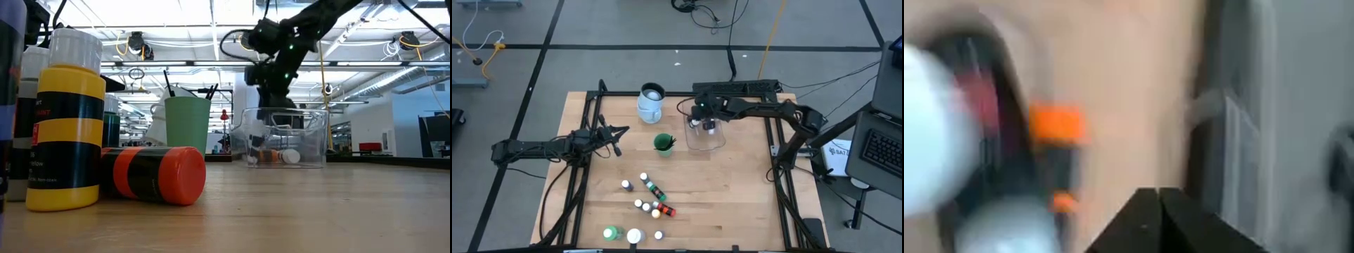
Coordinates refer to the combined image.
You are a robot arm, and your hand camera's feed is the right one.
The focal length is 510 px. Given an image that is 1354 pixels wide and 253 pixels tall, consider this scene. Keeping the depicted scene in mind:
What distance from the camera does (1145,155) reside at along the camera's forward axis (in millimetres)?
264

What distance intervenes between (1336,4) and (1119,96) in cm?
194.7

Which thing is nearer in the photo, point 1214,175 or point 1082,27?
point 1082,27

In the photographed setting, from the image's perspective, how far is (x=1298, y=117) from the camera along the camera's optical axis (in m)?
1.86

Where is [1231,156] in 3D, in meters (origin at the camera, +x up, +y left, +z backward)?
(-0.017, -0.056, -0.284)

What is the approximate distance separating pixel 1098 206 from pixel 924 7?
0.396 ft

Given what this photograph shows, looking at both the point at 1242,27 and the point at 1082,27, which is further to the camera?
the point at 1242,27

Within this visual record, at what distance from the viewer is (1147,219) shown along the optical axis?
0.09 m

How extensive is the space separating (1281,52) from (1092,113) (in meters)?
1.63

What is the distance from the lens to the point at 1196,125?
0.28m

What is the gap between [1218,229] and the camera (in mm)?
84

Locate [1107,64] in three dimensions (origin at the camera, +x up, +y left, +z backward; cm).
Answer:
(3.0, 1.1, -24.5)

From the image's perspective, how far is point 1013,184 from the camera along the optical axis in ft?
0.59

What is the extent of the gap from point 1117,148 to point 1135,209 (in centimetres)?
16.0

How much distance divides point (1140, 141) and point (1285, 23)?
164.1cm

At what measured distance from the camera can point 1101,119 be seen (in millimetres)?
245

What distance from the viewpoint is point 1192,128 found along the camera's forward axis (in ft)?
0.93

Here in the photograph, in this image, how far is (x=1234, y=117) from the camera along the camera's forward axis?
285mm

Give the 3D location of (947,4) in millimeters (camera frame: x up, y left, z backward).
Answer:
(48, 71, -193)

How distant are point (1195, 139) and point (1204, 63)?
0.04 meters
